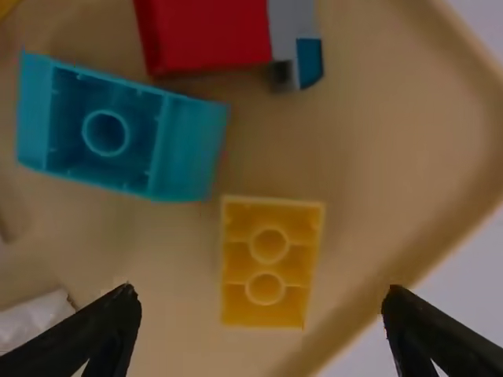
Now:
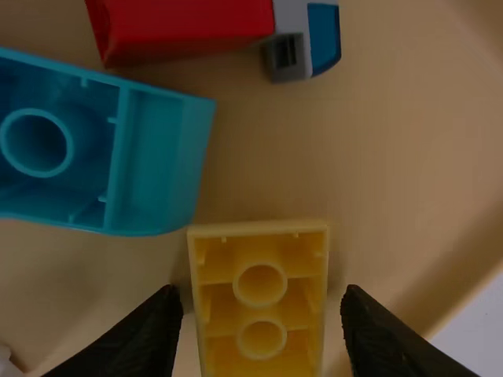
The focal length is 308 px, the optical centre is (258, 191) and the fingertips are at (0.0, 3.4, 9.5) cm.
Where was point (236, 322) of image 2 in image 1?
[246, 273]
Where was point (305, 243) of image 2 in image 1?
[305, 217]
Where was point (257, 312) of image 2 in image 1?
[264, 267]
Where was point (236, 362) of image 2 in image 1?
[243, 306]
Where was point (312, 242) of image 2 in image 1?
[310, 216]
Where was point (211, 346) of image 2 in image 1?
[225, 291]
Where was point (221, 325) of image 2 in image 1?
[234, 275]
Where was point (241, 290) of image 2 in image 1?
[255, 248]
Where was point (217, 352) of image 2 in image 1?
[229, 296]
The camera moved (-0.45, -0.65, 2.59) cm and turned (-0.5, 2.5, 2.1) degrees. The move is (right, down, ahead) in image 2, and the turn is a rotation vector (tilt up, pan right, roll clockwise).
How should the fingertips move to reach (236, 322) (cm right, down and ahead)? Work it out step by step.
In image 1: (246, 273)
Lens distortion: small
With the camera's turn undone = (246, 273) rotated by (0.5, -2.5, -2.1) degrees = (236, 271)
Disparity in y = 271 − 322 = -51 px
Pixels from centre = 271 − 191 = 80 px
Depth = (focal length × move down − pixels from centre × move ahead) / disparity = (308 × (-0.65) − 80 × 2.59) / (-51) = (-200.2 − 207.2) / (-51) = -407.4 / (-51) = 8.0 cm
Right of the camera = (x − centre x) × depth / focal length = (236 − 258) × 8.0 / 308 = -0.6 cm
Down from the camera = (y − centre y) × depth / focal length = (322 − 191) × 8.0 / 308 = 3.4 cm
From the fingertips = (right, down, depth) − fingertips = (-0.6, 3.4, 8.0) − (0.0, 3.4, 9.5) = (-0.6, 0.0, -1.5) cm
Between the fingers? yes
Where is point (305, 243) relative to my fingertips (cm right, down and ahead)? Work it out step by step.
In image 1: (305, 217)
Lens distortion: small
With the camera's turn undone = (305, 217) rotated by (0.5, -2.5, -2.1) degrees = (292, 213)
Disparity in y = 213 − 243 = -30 px
Pixels from centre = 213 − 191 = 22 px
Depth = (focal length × move down − pixels from centre × move ahead) / disparity = (308 × (-0.65) − 22 × 2.59) / (-30) = (-200.2 − 56.98) / (-30) = -257.18 / (-30) = 8.6 cm
Right of the camera = (x − centre x) × depth / focal length = (305 − 258) × 8.6 / 308 = 1.3 cm
Down from the camera = (y − centre y) × depth / focal length = (243 − 191) × 8.6 / 308 = 1.5 cm
From the fingertips = (right, down, depth) − fingertips = (1.3, 1.5, 8.6) − (0.0, 3.4, 9.5) = (1.3, -1.9, -0.9) cm
Between the fingers? no
